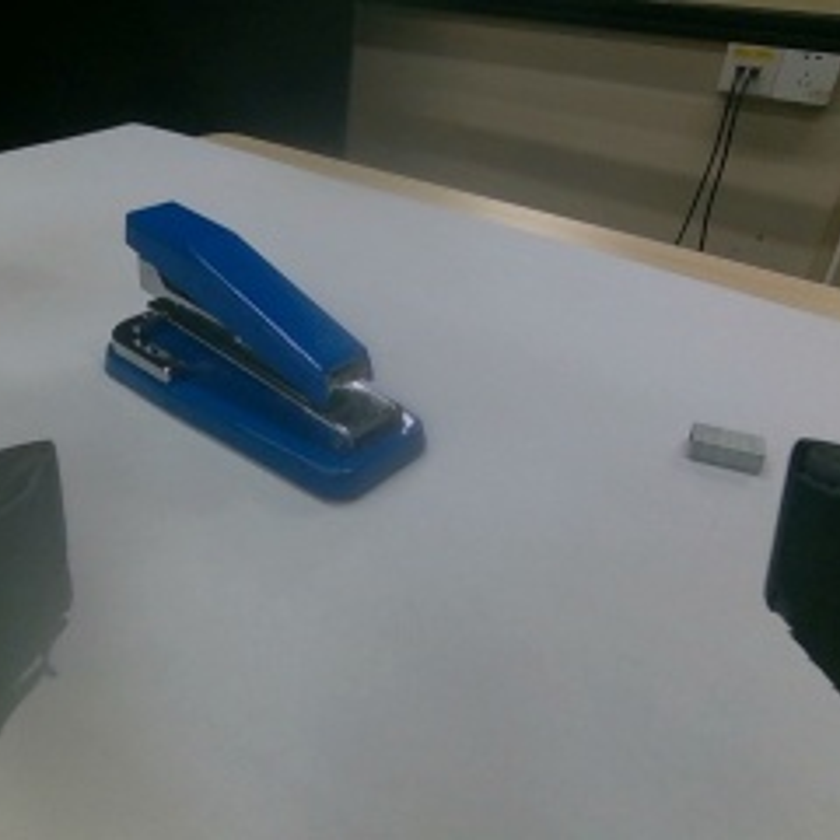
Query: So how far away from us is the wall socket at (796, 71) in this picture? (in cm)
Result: 122.0cm
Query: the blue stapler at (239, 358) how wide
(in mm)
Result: 58mm
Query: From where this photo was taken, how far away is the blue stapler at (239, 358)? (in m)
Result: 0.270m
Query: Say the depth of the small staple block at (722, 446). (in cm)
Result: 26.0cm
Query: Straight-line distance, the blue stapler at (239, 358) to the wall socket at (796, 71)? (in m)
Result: 1.332m
